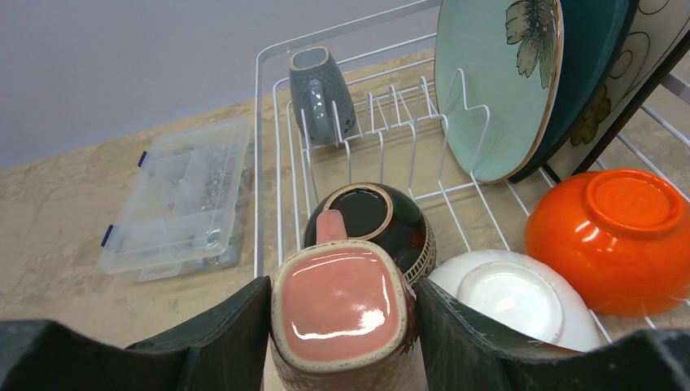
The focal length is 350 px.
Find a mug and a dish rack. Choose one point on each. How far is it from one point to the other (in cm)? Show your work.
Mug: at (317, 81), depth ~ 35.4 cm
Dish rack: at (396, 154), depth ~ 40.6 cm
Difference in the image plane ~ 10.9 cm
Depth difference = 40.6 - 35.4 = 5.2 cm
Straight-line distance = sqrt(difference in the image plane**2 + depth difference**2) = sqrt(10.9**2 + 5.2**2) = 12.1 cm
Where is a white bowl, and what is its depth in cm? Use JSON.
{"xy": [499, 281], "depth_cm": 20.0}
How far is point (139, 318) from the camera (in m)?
0.348
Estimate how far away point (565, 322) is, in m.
0.186
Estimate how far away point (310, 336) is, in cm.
12.0
